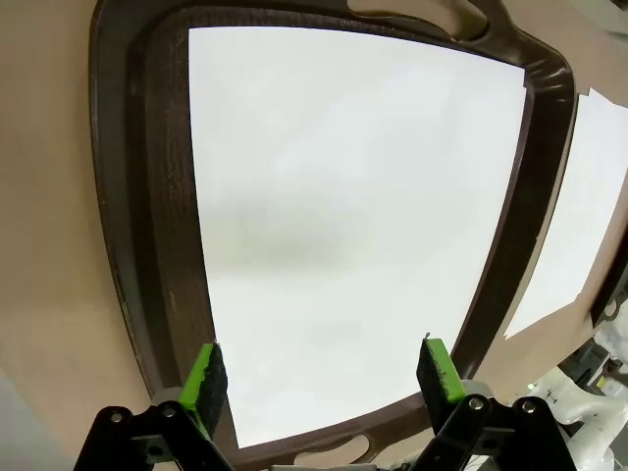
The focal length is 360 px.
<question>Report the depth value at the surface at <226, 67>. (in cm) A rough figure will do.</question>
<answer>13 centimeters</answer>
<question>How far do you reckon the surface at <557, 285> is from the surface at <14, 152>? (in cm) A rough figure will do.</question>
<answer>54 centimeters</answer>
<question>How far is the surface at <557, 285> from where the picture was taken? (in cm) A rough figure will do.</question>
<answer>39 centimeters</answer>
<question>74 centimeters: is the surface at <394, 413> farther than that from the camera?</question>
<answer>no</answer>
